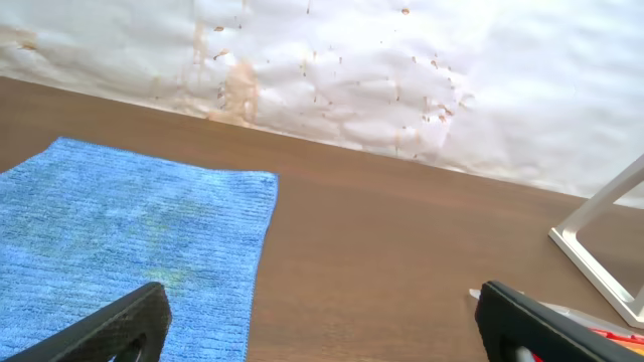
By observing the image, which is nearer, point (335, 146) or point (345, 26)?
point (345, 26)

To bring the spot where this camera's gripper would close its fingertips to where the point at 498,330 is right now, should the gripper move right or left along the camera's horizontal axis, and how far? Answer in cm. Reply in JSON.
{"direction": "right", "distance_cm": 4.5}

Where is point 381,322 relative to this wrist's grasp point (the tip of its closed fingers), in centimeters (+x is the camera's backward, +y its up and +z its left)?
(-20.4, -9.3, -6.2)

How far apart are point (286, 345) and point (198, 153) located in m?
0.322

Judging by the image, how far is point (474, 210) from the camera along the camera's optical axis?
0.520m

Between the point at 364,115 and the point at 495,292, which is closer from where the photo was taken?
the point at 495,292

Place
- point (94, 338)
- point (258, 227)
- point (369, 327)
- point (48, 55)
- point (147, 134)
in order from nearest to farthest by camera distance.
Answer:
point (94, 338)
point (369, 327)
point (258, 227)
point (147, 134)
point (48, 55)

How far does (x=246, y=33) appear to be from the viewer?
53.5cm

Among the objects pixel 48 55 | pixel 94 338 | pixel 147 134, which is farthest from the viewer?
pixel 48 55

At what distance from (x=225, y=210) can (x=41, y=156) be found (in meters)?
0.239

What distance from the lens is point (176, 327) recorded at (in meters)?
0.251

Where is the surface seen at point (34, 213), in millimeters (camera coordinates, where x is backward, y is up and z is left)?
(-316, -31, 274)

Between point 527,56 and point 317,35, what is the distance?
361 millimetres

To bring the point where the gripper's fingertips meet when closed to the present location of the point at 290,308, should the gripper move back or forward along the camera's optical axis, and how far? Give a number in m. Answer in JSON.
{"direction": "forward", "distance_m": 0.195}

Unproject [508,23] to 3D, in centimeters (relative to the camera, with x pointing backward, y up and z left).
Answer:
(-52.9, 26.0, -31.7)

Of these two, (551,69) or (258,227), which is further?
(551,69)

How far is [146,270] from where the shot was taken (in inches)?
11.34

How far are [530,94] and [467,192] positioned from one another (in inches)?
8.42

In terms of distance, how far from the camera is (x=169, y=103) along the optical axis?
0.588 metres

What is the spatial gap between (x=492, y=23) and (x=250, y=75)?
0.411 meters

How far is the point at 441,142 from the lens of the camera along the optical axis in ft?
2.047

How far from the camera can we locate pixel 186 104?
58.9cm

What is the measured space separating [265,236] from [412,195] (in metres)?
0.264

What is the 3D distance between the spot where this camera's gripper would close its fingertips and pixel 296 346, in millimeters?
192

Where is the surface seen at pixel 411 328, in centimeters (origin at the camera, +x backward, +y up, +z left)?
(-30.0, -13.5, -8.9)

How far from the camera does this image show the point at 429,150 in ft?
2.069

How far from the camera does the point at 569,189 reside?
67.3cm
